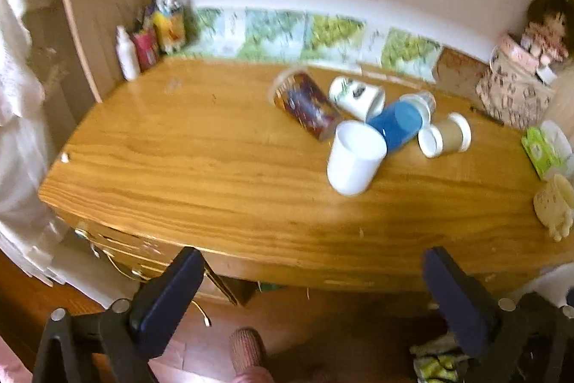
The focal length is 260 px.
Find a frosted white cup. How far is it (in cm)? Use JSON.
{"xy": [351, 158], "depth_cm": 31.1}
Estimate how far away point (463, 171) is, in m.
0.446
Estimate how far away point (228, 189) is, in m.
0.358
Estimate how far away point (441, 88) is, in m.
0.628
